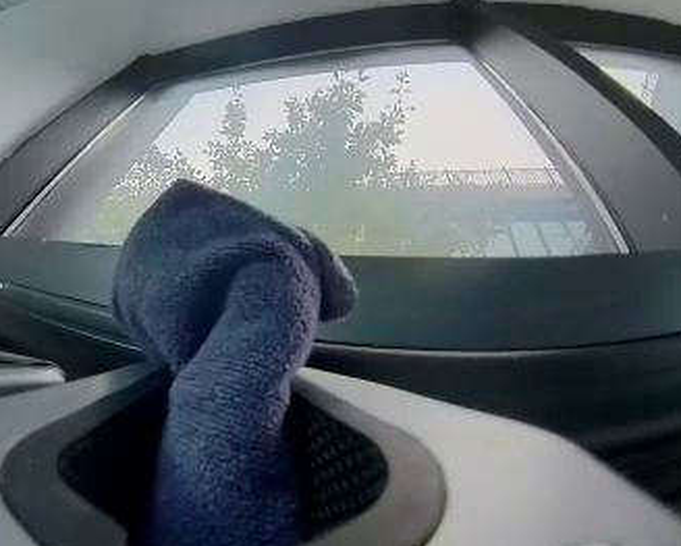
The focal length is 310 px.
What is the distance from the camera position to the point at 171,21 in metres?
0.606

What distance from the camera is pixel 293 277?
3.58 inches

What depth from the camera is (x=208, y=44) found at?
26.46 inches

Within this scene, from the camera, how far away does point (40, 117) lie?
0.409 meters

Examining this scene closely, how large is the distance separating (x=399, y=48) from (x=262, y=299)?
813 millimetres

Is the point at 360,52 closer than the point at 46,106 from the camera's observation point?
No

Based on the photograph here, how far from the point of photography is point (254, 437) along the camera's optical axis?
0.077 m

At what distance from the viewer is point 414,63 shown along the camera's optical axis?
2.139ft

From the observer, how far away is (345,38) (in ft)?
2.209

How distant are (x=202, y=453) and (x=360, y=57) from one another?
82.8cm

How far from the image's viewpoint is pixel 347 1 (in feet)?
2.052

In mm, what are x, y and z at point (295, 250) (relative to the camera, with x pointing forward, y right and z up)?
(97, -14, 7)

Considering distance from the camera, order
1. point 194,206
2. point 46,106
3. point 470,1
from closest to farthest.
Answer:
point 194,206 < point 46,106 < point 470,1

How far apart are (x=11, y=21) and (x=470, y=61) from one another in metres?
1.017

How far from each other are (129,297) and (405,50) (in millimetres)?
821

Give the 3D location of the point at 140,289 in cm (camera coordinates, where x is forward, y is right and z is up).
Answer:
(8.7, -6.3, -0.7)

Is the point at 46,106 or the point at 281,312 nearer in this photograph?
the point at 281,312

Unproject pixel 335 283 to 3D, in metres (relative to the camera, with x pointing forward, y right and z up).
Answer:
(0.108, -0.002, -0.003)

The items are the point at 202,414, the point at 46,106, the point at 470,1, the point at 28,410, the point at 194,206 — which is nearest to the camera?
the point at 28,410

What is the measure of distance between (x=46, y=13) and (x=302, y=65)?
65.6cm

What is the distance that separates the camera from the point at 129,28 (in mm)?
594

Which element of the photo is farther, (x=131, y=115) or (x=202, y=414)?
(x=131, y=115)

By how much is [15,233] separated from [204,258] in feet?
2.013
